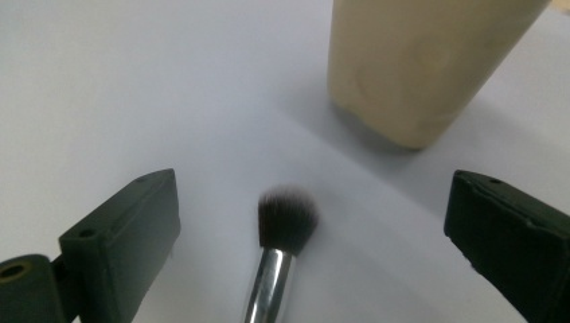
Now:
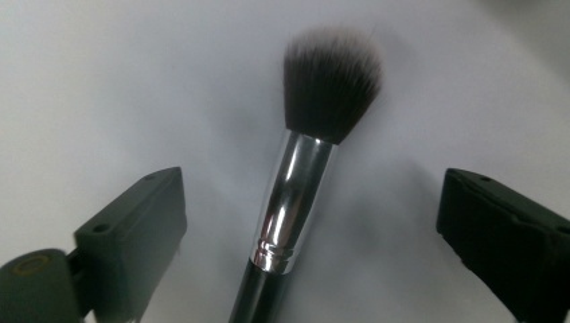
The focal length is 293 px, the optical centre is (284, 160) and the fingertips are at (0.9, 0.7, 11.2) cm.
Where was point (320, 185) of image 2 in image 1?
[286, 284]
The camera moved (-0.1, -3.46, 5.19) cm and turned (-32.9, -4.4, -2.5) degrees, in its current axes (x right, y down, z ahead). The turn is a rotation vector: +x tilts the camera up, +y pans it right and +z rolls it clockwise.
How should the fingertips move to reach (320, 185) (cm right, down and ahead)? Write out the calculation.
In image 1: (286, 284)
Lens distortion: small
Corrected for the turn = (286, 284) rotated by (32.9, 4.4, 2.5) degrees = (307, 109)
Parallax in y = 109 - 185 = -76 px
Pixels from centre = 109 - 160 = -51 px
Depth = (focal length * move down - pixels from centre * move ahead) / parallax = (293 * (-3.46) - (-51) * 5.19) / (-76) = (-1013.78 - (-264.69)) / (-76) = -749.09 / (-76) = 9.9 cm
Right of the camera = (x - centre x) * depth / focal length = (320 - 284) * 9.9 / 293 = 1.2 cm
Down from the camera = (y - centre y) * depth / focal length = (185 - 160) * 9.9 / 293 = 0.8 cm
From the fingertips = (right, down, depth) - fingertips = (1.2, 0.8, 9.9) - (0.9, 0.7, 11.2) = (0.3, 0.1, -1.3) cm
Would closing now pinch that exact spot? yes
